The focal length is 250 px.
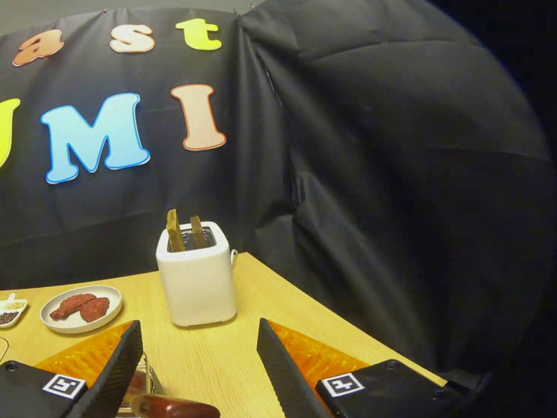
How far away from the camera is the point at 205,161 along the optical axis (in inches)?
30.66

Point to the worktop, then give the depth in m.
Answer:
(213, 358), 0.277 m

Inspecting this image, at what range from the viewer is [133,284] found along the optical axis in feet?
1.642

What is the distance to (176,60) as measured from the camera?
2.338 feet

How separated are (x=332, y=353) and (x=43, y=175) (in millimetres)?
819

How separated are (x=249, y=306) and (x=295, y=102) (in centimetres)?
77.7

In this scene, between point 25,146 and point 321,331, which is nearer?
point 321,331

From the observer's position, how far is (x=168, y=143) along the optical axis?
2.291 ft

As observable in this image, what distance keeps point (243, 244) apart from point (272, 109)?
601 mm

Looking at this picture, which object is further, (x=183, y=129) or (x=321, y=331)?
(x=183, y=129)

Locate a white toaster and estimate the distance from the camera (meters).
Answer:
[198,279], 0.339 meters

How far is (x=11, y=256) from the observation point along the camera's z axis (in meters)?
0.369

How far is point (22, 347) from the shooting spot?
0.165m

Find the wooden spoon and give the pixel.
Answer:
[175, 410]

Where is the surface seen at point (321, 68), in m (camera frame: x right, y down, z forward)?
(0.198, -0.550, 0.707)

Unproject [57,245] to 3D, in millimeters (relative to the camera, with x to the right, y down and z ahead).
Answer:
(-643, 118, 479)

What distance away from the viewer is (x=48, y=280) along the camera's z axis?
17.75 inches

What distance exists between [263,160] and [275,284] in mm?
528

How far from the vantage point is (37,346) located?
187mm
